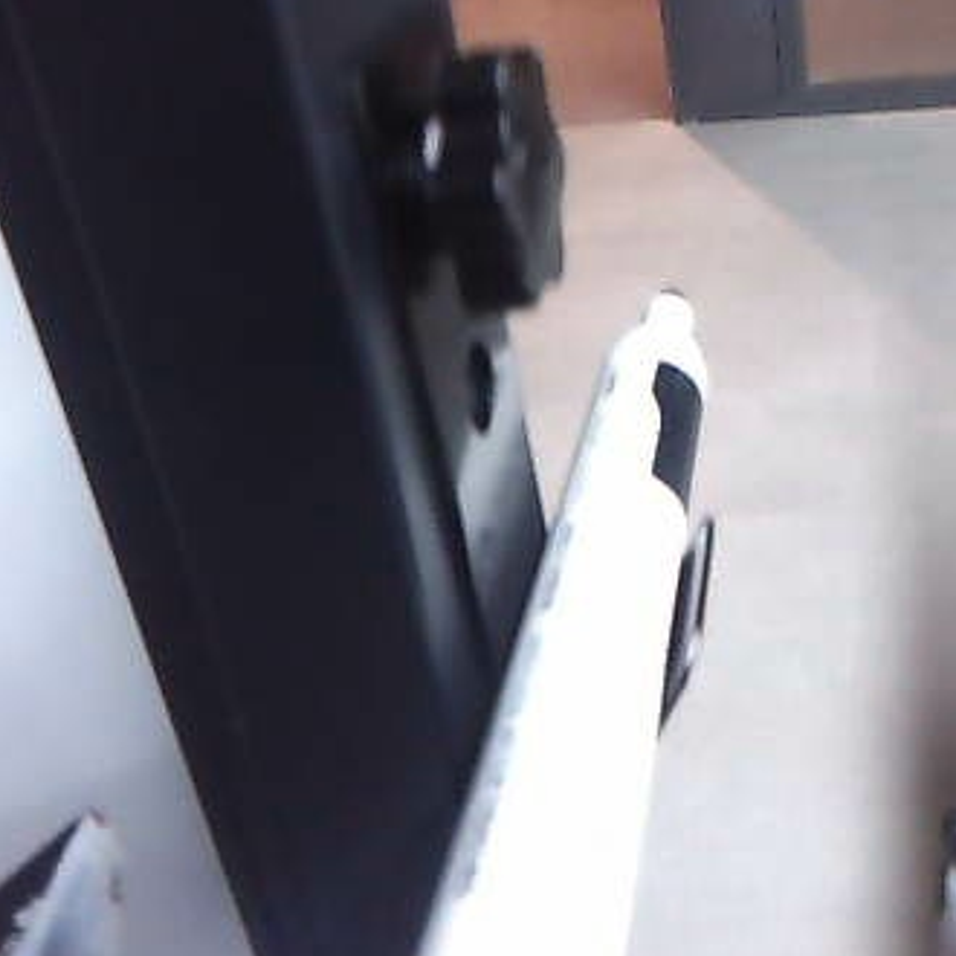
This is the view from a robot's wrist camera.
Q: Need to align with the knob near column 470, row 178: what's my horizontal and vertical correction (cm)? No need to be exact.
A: Left by 1 centimetre; up by 4 centimetres.
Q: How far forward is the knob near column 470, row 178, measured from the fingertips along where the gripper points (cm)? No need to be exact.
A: 3 centimetres.
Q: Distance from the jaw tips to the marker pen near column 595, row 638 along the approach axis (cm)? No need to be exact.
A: 3 centimetres.
